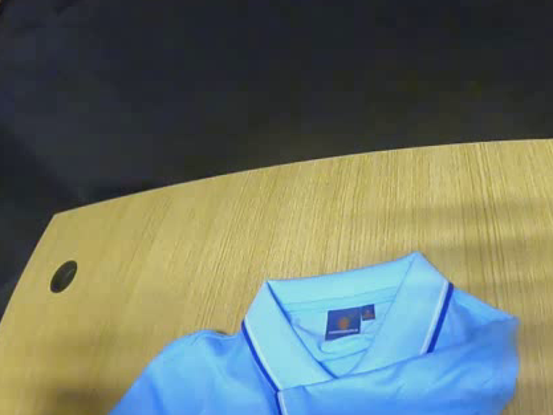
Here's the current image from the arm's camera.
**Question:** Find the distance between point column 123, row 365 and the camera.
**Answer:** Approximately 390 millimetres.

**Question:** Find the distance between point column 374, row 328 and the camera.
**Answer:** Approximately 304 millimetres.

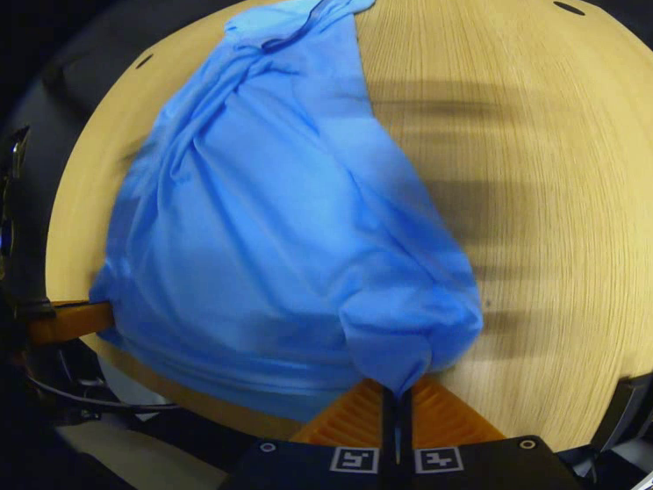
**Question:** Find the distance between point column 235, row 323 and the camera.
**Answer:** Approximately 169 millimetres.

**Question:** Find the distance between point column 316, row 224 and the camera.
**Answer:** Approximately 159 millimetres.

